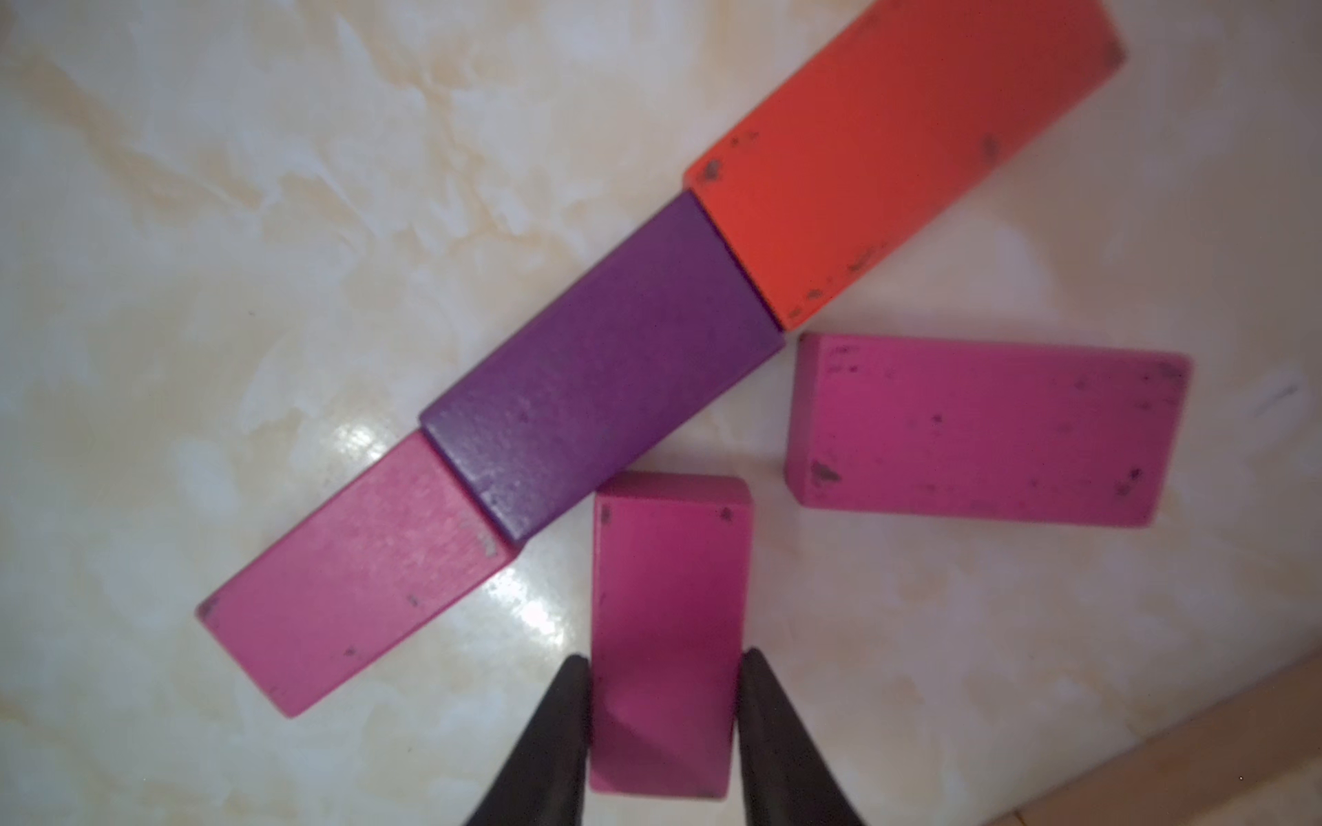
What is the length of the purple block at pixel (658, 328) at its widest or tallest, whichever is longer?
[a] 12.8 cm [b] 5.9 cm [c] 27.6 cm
b

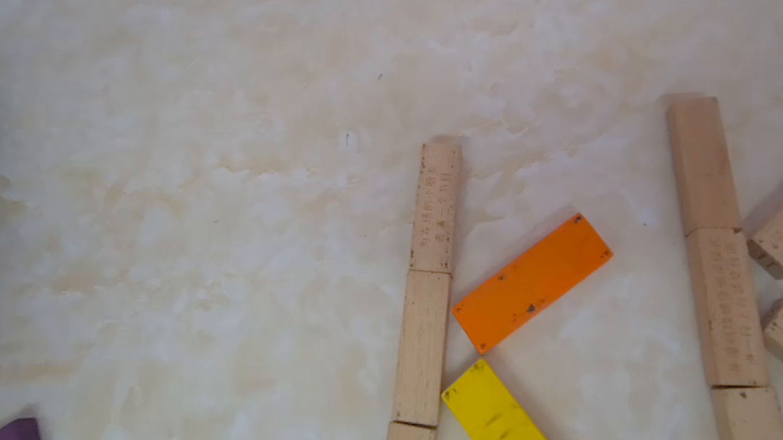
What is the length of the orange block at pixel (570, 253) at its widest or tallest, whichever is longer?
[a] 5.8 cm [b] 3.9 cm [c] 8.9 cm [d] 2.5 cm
c

